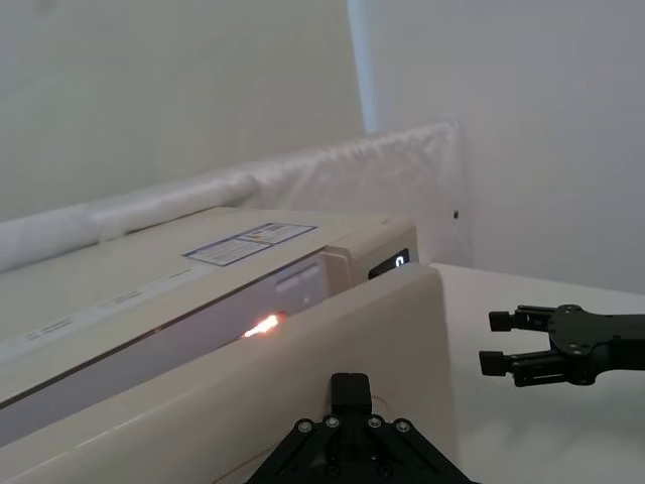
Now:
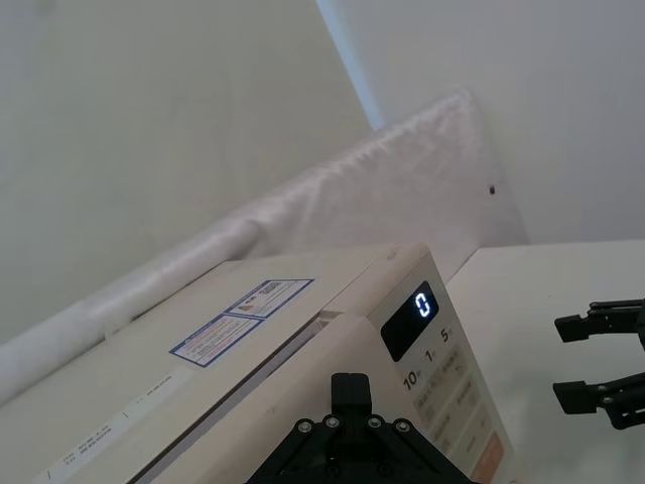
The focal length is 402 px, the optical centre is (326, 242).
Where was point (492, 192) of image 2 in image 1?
[455, 216]
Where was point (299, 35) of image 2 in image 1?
[326, 27]
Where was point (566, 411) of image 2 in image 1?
[484, 373]
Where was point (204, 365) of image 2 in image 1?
[222, 265]
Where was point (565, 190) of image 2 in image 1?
[516, 231]
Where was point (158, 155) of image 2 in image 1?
[175, 95]
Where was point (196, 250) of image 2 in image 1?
[196, 188]
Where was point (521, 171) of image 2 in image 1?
[484, 205]
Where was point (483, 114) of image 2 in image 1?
[465, 146]
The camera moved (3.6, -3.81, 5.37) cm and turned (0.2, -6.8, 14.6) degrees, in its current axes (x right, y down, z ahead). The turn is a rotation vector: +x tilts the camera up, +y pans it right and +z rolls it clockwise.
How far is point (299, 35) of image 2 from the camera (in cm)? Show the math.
Match in image 1: (326, 27)
Lens distortion: small
Corrected for the turn = (326, 27) rotated by (-0.2, 6.8, -14.6) degrees = (319, 30)
Shift in x = 319 − 299 = 20 px
Pixels from centre = 319 − 326 = -7 px
Depth = (focal length × move right − pixels from centre × move ahead) ÷ shift = (402 × 3.6 − (-7) × 5.37) ÷ 20 = (1447.2 − (-37.59)) ÷ 20 = 1484.79 ÷ 20 = 74.2 cm
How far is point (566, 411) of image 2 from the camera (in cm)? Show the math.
Match in image 1: (484, 373)
Lens distortion: small
Corrected for the turn = (484, 373) rotated by (-0.2, 6.8, -14.6) degrees = (572, 330)
Shift in y = 330 − 411 = -81 px
Pixels from centre = 330 − 242 = 88 px
Depth = (focal length × move down − pixels from centre × move ahead) ÷ shift = (402 × (-3.81) − 88 × 5.37) ÷ (-81) = (-1531.62 − 472.56) ÷ (-81) = -2004.18 ÷ (-81) = 24.7 cm
